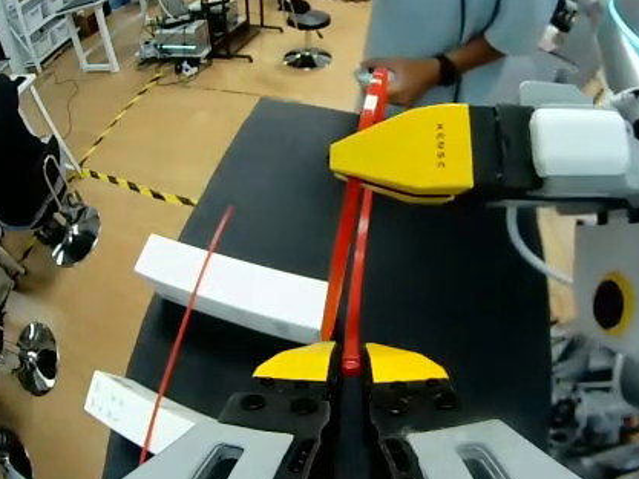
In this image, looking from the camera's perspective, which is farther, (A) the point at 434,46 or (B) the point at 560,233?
(B) the point at 560,233

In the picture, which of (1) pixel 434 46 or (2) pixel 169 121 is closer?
(1) pixel 434 46

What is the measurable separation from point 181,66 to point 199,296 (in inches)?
95.68

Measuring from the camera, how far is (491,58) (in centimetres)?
51.1

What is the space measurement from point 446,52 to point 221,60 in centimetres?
227.2

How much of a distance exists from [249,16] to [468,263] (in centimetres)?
299.2

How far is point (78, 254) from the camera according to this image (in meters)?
1.35

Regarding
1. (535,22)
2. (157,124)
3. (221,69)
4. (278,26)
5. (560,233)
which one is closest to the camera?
(535,22)

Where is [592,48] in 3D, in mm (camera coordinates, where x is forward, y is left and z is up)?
(1424, -1982, 1369)

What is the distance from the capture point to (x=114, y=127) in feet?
6.03

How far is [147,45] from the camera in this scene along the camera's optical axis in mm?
2155

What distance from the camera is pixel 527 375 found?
42.9 centimetres

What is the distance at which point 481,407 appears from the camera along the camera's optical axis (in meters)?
0.41

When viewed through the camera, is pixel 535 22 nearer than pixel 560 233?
Yes

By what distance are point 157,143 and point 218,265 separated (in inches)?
67.67

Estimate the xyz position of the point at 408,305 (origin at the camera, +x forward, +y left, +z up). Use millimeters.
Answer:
(501, -140, -108)

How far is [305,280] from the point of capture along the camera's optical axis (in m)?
0.40

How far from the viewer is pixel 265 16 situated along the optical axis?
8.956ft

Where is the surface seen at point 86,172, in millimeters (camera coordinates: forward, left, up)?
(1640, 1493, 371)

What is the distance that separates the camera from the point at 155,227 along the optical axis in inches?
57.74

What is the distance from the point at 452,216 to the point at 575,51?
88.09 inches

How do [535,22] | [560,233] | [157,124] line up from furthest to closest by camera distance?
[157,124], [560,233], [535,22]

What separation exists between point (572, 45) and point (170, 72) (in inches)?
122.37
